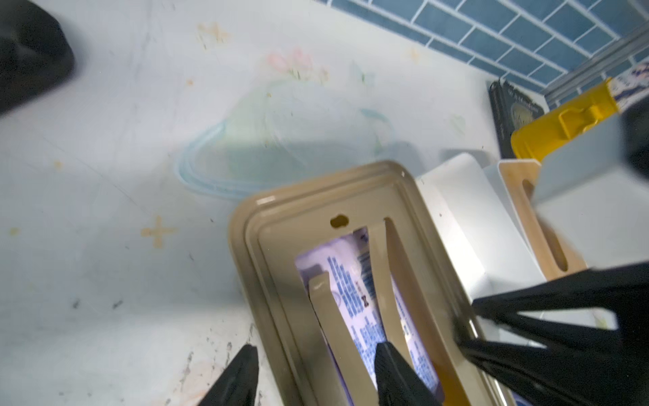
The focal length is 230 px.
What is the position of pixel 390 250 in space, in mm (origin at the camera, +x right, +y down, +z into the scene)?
(49, 20, 149)

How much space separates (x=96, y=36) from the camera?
20.6 cm

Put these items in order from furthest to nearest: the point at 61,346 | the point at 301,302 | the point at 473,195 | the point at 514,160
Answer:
the point at 514,160, the point at 473,195, the point at 61,346, the point at 301,302

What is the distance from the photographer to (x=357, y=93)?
1.045 ft

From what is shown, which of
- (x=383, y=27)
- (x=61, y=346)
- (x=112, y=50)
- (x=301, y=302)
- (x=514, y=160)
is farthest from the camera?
(x=383, y=27)

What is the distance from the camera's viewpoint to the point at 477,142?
40.3cm

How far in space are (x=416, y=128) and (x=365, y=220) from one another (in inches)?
10.81

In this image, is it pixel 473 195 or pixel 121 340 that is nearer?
pixel 121 340

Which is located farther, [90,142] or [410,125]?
[410,125]

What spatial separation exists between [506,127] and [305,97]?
0.395 metres

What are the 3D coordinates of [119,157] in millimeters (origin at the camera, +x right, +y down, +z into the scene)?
(-161, -46, 185)

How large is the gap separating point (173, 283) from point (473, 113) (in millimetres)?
526

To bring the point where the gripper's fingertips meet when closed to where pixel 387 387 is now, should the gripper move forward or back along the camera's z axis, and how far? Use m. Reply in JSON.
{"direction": "back", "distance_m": 0.017}

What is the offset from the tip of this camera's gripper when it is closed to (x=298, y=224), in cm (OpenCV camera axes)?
(-1.0, -4.7, 2.9)

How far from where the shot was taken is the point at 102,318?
0.507 feet

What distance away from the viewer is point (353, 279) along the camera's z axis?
142mm

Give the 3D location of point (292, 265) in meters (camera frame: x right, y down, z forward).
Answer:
(-0.013, 0.023, 0.119)

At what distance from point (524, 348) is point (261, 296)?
129 millimetres

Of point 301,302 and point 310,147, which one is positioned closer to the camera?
point 301,302

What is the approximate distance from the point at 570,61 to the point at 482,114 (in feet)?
1.072

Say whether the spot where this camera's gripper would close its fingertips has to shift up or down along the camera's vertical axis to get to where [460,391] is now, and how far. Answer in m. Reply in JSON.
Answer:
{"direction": "down", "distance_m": 0.045}

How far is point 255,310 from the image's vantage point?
107mm

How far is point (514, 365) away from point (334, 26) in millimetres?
413

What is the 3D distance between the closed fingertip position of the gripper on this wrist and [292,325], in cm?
2.1

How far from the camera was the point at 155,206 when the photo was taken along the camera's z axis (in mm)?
185

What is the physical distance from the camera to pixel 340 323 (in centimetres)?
13.0

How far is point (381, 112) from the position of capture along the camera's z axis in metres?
0.327
